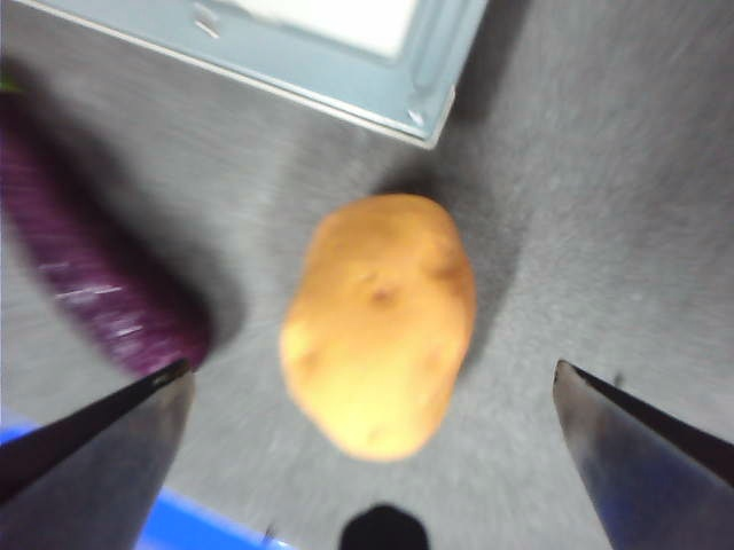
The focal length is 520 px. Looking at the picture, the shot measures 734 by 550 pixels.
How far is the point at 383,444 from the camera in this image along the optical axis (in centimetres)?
16.7

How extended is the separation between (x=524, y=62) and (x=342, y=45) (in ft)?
0.23

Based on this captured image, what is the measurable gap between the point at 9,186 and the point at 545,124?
20.3 cm

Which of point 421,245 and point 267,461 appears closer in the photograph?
point 421,245

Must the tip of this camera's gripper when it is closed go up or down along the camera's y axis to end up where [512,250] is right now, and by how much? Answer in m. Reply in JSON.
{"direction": "up", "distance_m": 0.035}

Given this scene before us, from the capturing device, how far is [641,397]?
0.653ft

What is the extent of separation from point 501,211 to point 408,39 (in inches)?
2.81

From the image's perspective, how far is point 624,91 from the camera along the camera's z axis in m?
0.19

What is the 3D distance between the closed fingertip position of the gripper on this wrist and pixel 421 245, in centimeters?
4.3

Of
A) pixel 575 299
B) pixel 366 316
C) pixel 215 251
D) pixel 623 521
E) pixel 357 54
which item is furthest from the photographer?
pixel 215 251

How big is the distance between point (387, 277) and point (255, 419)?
11.2 centimetres

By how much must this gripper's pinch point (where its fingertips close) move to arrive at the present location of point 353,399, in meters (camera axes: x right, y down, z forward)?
(-0.007, 0.013, 0.024)

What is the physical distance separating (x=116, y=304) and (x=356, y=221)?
9.7 cm

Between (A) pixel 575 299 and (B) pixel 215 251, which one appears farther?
(B) pixel 215 251

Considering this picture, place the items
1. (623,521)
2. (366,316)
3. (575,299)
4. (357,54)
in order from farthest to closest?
1. (575,299)
2. (357,54)
3. (366,316)
4. (623,521)

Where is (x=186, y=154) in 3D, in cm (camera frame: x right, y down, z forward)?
(-8.0, -5.0, 21.8)

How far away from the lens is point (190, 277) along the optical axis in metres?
0.22

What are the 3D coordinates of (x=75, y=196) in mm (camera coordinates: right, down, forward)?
(-118, -30, 204)

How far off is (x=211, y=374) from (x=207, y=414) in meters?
0.02

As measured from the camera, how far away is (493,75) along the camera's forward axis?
19.6cm

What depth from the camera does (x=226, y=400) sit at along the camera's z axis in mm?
228

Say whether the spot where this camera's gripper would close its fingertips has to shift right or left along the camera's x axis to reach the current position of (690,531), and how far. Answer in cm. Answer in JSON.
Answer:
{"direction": "right", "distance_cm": 5.3}

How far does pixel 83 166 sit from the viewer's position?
22.6 centimetres

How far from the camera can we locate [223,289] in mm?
222

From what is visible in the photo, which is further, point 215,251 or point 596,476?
point 215,251

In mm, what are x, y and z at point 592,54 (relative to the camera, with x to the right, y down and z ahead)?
(79, -80, 190)

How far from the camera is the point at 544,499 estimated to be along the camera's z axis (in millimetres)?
210
